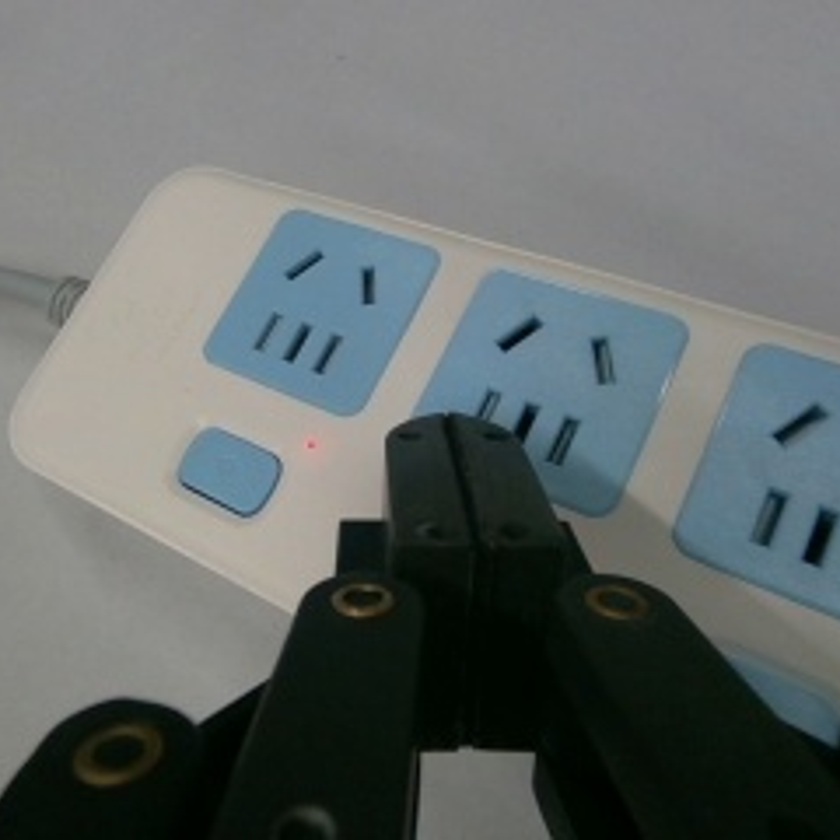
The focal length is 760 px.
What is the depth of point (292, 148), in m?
0.19
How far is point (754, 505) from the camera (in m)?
0.10
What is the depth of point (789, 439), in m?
0.10
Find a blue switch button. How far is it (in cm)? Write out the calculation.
Position in the image: (229, 470)
Opposite edges: (213, 503), (243, 443)
Size in pixels = sqrt((243 - 213)^2 + (503 - 443)^2) = 67 px
True size ≈ 1.1 cm
Distance from the camera = focal length * true size / size in pixels = 760 * 1.1 / 67 = 12.5 cm
